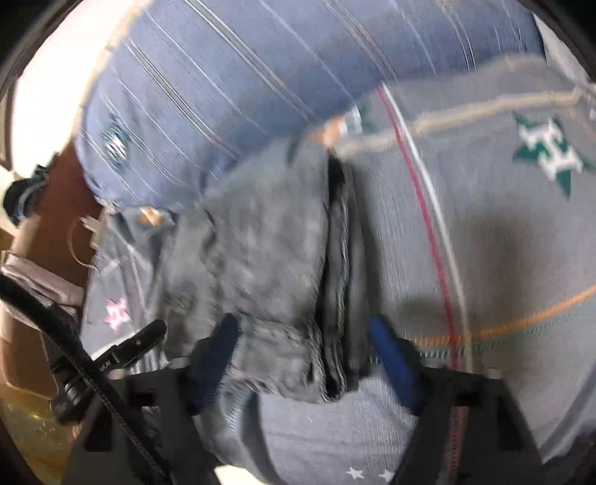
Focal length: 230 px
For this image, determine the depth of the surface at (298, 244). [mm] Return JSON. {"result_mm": 166}
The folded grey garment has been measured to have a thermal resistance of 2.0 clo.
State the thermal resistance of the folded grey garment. The folded grey garment has a thermal resistance of 2.0 clo.
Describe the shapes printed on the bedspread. Stars
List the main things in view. Folded grey garment, blue pillow, bedspread, gripper fingers, black cable
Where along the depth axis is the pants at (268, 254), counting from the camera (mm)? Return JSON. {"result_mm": 172}
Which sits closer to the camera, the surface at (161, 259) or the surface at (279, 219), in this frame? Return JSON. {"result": "surface at (279, 219)"}
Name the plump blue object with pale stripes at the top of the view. A pillow
